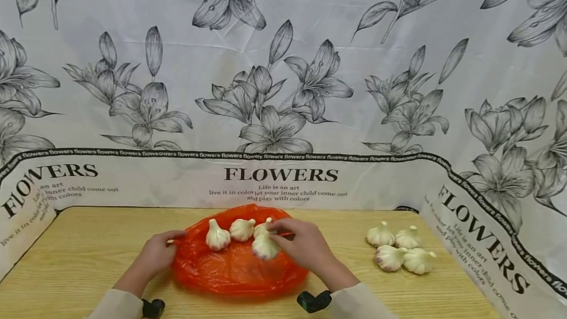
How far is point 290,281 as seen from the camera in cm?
55.3

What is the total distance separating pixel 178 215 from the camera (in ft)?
2.396

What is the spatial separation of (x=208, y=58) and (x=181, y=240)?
0.424 meters

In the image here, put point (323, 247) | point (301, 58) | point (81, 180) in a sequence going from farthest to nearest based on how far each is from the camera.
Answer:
point (81, 180) → point (301, 58) → point (323, 247)

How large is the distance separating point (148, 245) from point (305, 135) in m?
0.441

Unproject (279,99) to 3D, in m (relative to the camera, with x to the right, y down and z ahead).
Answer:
(-0.010, -0.146, 0.636)

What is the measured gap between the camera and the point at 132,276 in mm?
436

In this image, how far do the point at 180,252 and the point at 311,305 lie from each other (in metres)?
0.293

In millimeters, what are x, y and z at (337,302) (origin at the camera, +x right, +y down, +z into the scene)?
(81, 239, 417)

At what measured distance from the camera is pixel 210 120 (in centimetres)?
64.3

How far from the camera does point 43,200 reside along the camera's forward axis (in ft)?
2.123

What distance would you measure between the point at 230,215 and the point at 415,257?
42.7 centimetres

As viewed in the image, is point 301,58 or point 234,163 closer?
point 301,58

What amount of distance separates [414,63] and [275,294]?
1.937ft

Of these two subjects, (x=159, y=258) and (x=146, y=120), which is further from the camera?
(x=146, y=120)

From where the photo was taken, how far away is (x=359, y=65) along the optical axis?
24.40 inches

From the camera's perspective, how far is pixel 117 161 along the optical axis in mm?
663

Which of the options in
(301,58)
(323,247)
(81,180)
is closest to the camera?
(323,247)

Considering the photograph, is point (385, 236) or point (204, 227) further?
point (385, 236)

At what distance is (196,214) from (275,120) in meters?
0.354

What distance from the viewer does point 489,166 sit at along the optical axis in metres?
0.631

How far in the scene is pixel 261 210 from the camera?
0.689 meters

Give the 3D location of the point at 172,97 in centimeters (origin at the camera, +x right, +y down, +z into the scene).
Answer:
(-24.1, -14.8, 60.3)
